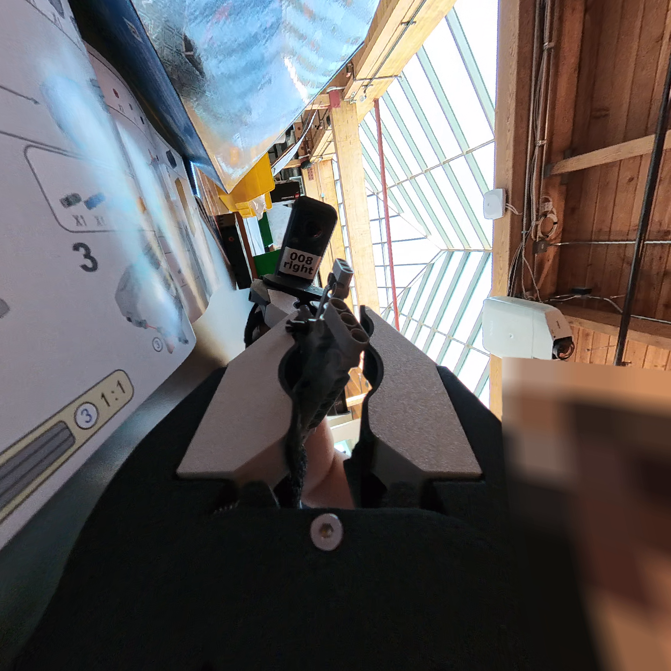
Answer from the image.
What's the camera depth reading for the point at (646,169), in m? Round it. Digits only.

2.0

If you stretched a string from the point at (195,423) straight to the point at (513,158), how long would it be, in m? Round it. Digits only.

3.1

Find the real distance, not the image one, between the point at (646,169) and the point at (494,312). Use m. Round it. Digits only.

1.3

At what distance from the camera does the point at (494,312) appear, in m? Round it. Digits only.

2.5

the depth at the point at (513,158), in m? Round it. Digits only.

2.3

